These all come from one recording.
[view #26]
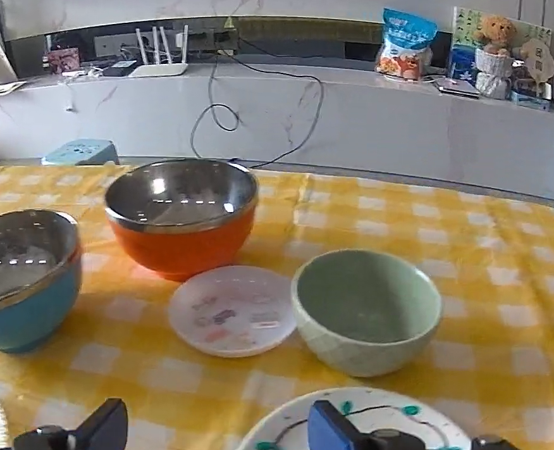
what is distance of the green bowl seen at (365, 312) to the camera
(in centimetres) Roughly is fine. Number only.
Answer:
34
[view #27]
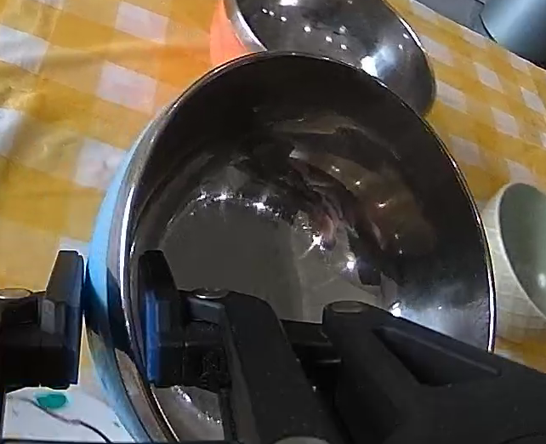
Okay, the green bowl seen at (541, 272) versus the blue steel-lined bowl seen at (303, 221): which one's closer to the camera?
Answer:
blue steel-lined bowl
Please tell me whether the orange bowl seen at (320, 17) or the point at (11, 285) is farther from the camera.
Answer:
orange bowl seen at (320, 17)
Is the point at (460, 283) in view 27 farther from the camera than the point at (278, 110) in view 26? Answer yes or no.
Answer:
No
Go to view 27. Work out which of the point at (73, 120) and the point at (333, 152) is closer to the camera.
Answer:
point at (333, 152)
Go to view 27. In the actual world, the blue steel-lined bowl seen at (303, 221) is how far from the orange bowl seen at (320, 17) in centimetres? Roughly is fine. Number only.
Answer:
19
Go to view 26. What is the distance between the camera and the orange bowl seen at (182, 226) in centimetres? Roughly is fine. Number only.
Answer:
34
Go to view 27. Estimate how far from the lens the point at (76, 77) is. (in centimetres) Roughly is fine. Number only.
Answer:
32
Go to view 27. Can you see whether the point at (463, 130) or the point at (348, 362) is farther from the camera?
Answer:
point at (463, 130)
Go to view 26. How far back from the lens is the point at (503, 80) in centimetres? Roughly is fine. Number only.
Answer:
154
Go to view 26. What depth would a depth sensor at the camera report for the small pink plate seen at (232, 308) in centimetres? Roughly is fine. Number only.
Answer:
36
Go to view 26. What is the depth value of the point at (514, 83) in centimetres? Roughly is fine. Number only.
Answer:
155
